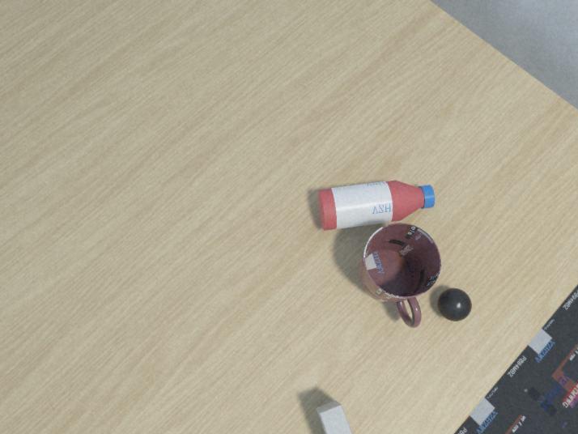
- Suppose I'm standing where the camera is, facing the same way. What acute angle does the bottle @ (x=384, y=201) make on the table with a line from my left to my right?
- 8 deg
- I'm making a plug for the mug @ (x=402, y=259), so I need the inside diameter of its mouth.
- 0.081 m
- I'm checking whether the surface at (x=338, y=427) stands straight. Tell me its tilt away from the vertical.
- 90 deg
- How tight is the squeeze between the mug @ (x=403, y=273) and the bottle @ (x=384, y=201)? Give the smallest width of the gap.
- 0.026 m
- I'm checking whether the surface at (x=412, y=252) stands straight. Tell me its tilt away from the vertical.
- 6 deg
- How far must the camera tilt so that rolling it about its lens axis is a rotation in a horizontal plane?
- 19 deg
